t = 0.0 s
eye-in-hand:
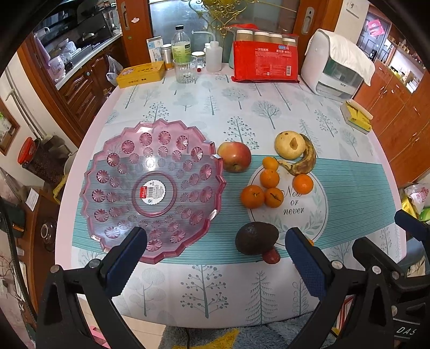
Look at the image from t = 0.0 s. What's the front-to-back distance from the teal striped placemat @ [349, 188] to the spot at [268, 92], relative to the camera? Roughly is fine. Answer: by 15 centimeters
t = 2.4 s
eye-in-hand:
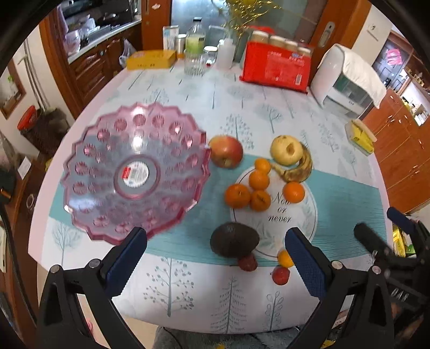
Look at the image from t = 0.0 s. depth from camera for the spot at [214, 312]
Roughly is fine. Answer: Roughly 23 centimeters.
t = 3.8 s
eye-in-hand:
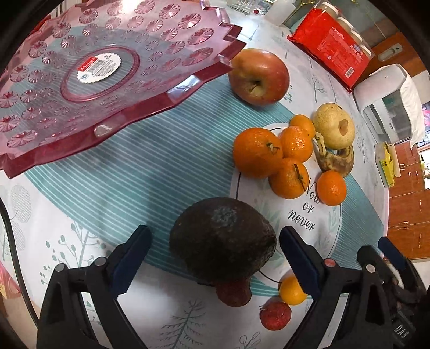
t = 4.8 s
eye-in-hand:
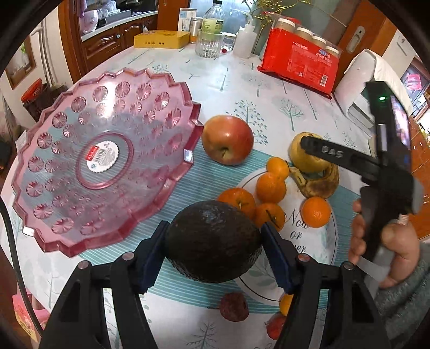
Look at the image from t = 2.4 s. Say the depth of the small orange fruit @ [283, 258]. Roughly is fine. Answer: I'd estimate 24 centimeters.
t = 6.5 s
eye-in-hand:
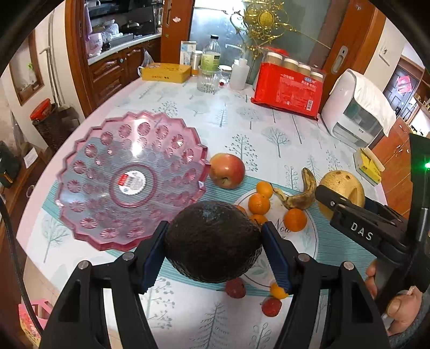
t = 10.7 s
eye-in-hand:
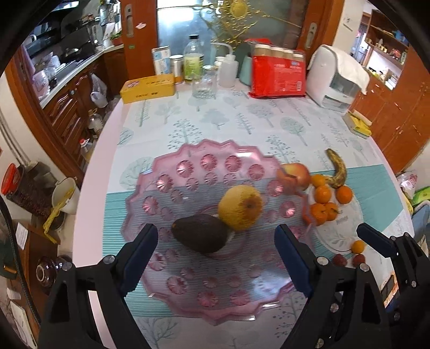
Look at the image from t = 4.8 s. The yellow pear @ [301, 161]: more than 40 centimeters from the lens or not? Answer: No.
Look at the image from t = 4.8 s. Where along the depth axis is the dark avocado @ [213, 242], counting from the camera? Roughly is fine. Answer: Looks like 9 centimeters.
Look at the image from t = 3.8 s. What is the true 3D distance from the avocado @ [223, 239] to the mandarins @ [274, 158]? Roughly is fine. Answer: About 8 centimeters, straight-line.
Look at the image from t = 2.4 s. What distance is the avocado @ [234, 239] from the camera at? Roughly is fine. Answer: The avocado @ [234, 239] sits about 23 centimeters away.
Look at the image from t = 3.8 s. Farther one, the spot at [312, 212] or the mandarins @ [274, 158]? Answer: The farther one is the spot at [312, 212].
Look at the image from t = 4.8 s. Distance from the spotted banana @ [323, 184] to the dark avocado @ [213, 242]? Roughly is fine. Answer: Approximately 21 centimeters.
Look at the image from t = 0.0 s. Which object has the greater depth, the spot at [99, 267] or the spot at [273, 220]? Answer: The spot at [273, 220] lies farther out.
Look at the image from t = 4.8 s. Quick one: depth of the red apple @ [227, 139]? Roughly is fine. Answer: Approximately 18 centimeters.
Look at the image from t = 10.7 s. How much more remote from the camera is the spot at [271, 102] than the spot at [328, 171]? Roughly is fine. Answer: Depth difference is 15 centimeters.
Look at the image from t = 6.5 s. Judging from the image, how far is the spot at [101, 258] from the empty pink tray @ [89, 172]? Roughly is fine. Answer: Best guess: 16 centimeters.
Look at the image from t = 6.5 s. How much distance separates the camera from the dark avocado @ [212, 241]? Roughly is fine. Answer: I'd estimate 9 centimeters.
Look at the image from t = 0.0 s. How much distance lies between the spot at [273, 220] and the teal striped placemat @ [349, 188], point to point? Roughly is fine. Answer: ~27 centimeters
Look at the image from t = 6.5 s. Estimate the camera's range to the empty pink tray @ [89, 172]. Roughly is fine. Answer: The camera is 25 centimeters from the empty pink tray @ [89, 172].
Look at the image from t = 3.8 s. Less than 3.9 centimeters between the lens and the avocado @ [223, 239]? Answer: No.
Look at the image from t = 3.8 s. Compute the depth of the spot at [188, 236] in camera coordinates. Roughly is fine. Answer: About 8 centimeters.
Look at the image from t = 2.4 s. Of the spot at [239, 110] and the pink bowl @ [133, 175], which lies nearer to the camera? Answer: The pink bowl @ [133, 175] is closest.
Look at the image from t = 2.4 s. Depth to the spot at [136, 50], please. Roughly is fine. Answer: It's roughly 134 centimeters from the lens.
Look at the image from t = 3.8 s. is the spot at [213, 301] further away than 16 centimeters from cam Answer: No.
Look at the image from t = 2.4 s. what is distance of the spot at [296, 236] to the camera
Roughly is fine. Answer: Roughly 9 centimeters.
